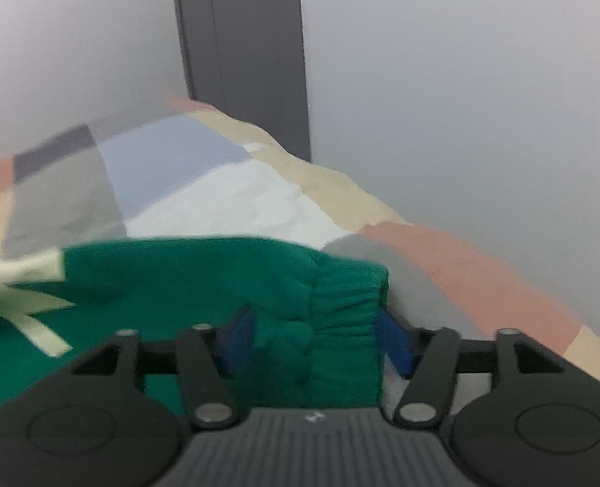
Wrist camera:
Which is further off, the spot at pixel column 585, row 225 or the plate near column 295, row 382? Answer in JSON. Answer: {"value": null}
Quick one: depth of the white wall near column 499, row 103 (cm)? Answer in JSON. Answer: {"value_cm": 56.4}
Do you see a grey door anywhere? Answer in JSON. Answer: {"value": true}
Is the spot at pixel column 519, row 234 nearer the camera than the spot at pixel column 53, row 192 is? Answer in JSON. Answer: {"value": false}
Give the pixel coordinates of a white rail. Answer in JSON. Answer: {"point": null}
